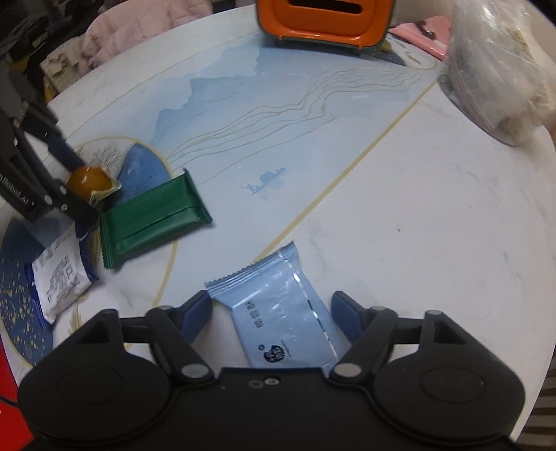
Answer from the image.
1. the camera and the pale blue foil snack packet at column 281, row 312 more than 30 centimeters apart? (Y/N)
N
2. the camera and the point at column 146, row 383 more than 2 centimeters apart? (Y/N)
Y
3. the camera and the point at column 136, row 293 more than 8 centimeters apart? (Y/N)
Y
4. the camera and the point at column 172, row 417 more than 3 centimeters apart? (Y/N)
Y
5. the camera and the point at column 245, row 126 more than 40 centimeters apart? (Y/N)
N
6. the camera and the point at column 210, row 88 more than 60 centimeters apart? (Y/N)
N
